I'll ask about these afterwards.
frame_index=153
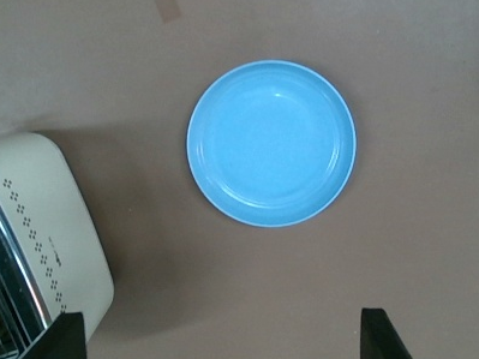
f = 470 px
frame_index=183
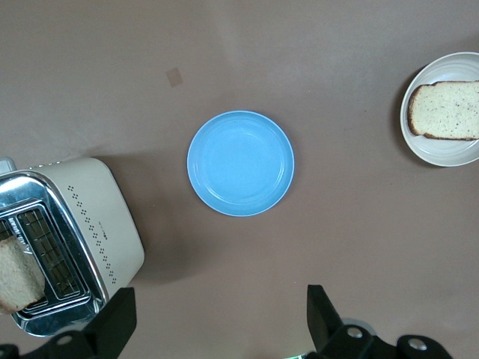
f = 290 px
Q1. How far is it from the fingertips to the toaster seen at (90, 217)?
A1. About 14.0 inches from the toaster seen at (90, 217).

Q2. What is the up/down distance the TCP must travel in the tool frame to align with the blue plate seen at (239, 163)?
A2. A correction of 2.5 inches up.

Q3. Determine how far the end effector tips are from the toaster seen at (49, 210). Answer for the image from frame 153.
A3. The fingertips are 14.5 inches from the toaster seen at (49, 210).

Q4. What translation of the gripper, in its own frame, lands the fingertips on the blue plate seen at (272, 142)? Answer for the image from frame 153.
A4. Should be 1.1 inches to the right, 1.2 inches up and 15.8 inches forward.

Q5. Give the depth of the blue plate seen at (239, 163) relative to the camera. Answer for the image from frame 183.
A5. Somewhere near 21.8 inches.

